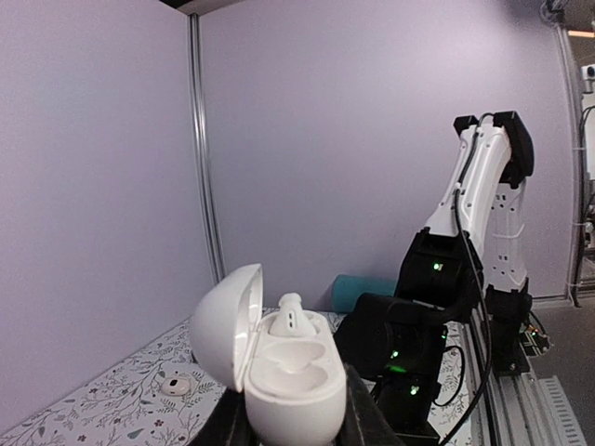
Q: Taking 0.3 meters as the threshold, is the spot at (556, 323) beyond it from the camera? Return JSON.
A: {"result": true}
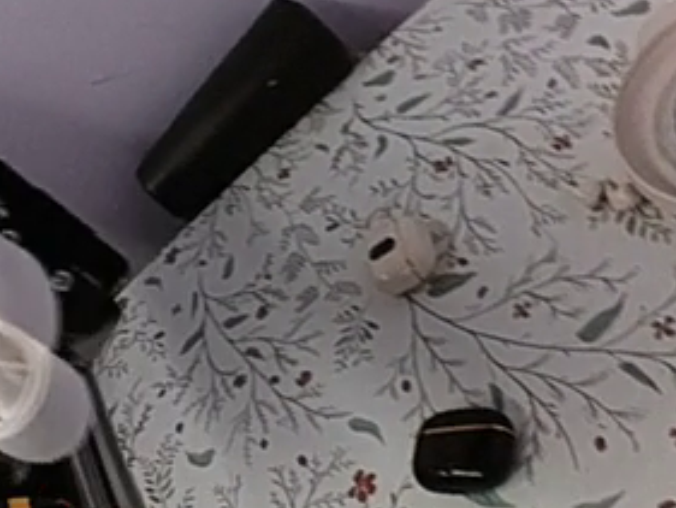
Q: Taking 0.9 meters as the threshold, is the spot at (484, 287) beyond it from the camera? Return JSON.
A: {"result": false}
